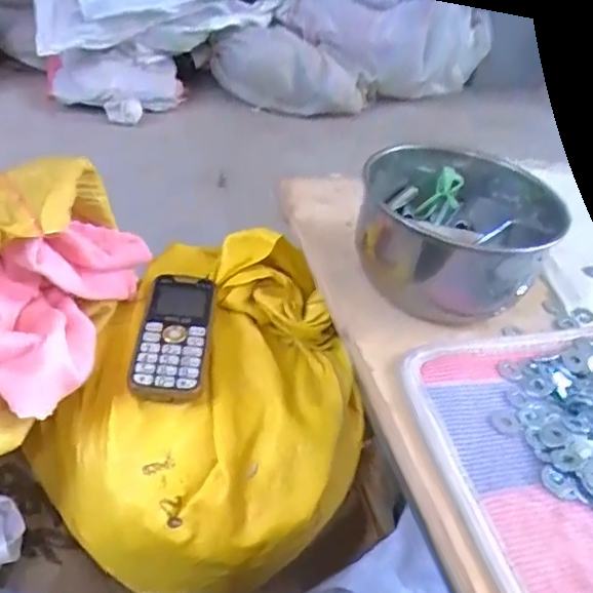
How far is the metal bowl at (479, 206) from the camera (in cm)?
50.1
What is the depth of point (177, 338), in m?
0.49
